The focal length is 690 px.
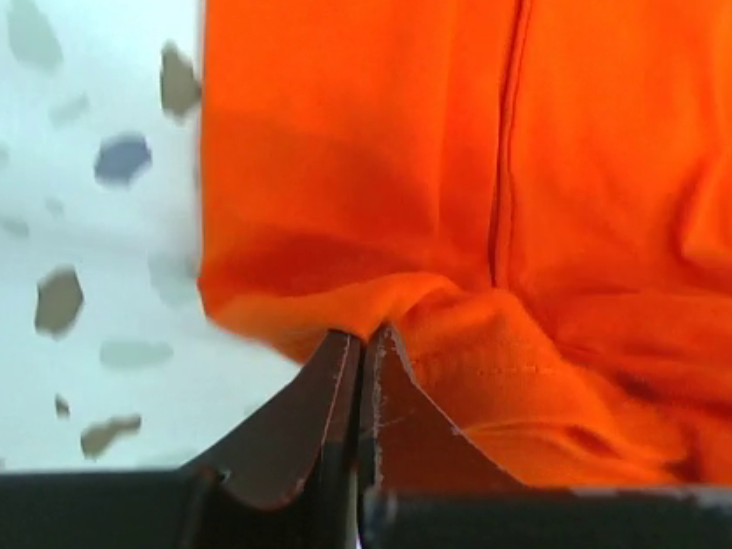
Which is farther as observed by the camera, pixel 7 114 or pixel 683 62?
pixel 683 62

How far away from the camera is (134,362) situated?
214 mm

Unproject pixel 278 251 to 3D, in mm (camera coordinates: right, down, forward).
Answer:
(-26, -7, 207)

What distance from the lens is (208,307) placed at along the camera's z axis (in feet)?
0.685

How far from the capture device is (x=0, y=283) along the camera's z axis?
0.632ft

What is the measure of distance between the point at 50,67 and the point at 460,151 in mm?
119

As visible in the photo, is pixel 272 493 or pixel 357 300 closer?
pixel 272 493

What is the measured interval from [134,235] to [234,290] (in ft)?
0.106

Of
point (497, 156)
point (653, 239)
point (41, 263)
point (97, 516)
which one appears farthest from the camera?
point (653, 239)

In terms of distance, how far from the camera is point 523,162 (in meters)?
0.222

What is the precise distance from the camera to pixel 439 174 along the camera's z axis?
0.215m

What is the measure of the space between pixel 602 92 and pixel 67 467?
0.211 metres

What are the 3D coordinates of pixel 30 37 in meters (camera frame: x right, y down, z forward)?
(-0.084, -0.060, 0.172)

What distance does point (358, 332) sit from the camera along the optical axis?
138 mm

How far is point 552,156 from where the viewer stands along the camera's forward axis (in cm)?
22.6

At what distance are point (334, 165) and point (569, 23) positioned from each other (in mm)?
89

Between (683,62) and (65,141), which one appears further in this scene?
(683,62)

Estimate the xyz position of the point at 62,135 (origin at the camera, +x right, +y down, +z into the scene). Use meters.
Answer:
(-0.080, -0.037, 0.183)

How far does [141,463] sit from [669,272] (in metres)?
0.196

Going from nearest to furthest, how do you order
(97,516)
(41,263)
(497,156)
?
(97,516)
(41,263)
(497,156)

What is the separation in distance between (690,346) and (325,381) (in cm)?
15.3

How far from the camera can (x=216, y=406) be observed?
229 millimetres

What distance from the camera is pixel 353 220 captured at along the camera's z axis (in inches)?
8.32
